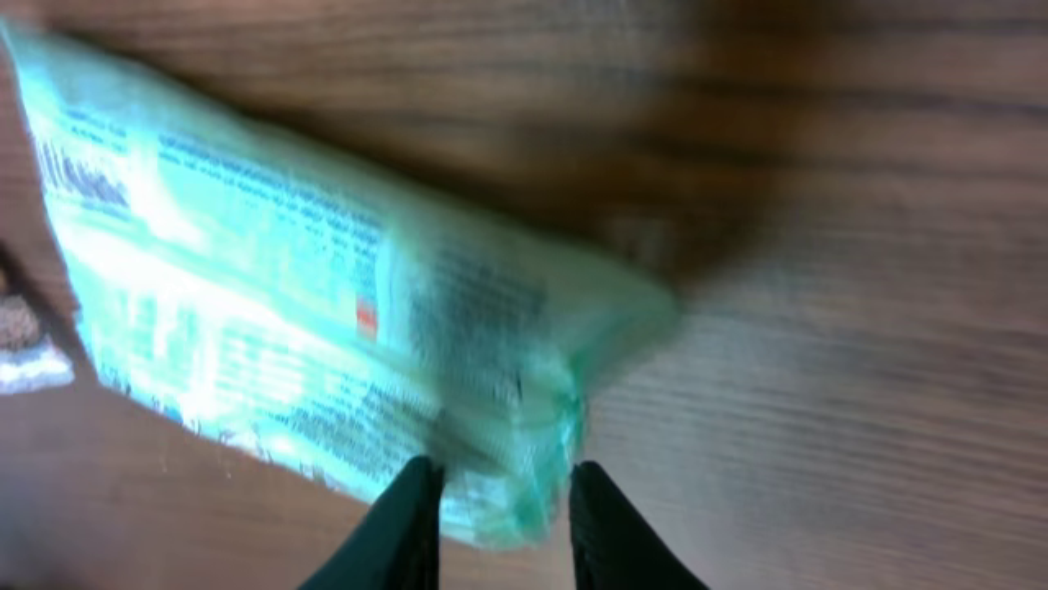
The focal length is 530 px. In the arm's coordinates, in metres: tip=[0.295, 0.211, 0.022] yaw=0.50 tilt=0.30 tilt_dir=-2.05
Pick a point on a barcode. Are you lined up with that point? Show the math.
Barcode: at (74, 174)
Going straight down, the gripper lands at: (549, 387)
Offset right in the picture ≈ -0.097 m
Offset up in the picture ≈ 0.042 m
Picture right, in the arm's axes = (cos(yaw), sin(yaw)) = (cos(0.50), sin(0.50)) = (0.878, 0.479)
Picture up, in the arm's axes = (-sin(yaw), cos(yaw)) = (-0.479, 0.878)
Move = offset right × picture right + offset up × picture up = -0.097 × (0.878, 0.479) + 0.042 × (-0.479, 0.878) = (-0.105, -0.010) m
New position = tip + move = (0.295, 0.211) + (-0.105, -0.010) = (0.190, 0.201) m
Length of the move = √((-0.105)² + (-0.010)²) = 0.105 m
Lined up (within 0.02 m)? 0.105 ≥ 0.02, so no
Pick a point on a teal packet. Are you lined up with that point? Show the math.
Teal packet: at (347, 261)
Going straight down, the gripper lands at: (549, 387)
Offset right in the picture ≈ -0.038 m
Offset up in the picture ≈ 0.031 m
Picture right, in the arm's axes = (cos(yaw), sin(yaw)) = (cos(0.50), sin(0.50)) = (0.878, 0.479)
Picture up, in the arm's axes = (-sin(yaw), cos(yaw)) = (-0.479, 0.878)
Move = offset right × picture right + offset up × picture up = -0.038 × (0.878, 0.479) + 0.031 × (-0.479, 0.878) = (-0.048, 0.009) m
New position = tip + move = (0.295, 0.211) + (-0.048, 0.009) = (0.247, 0.220) m
Length of the move = √((-0.048)² + 0.009²) = 0.049 m
Lined up (within 0.02 m)? 0.049 ≥ 0.02, so no
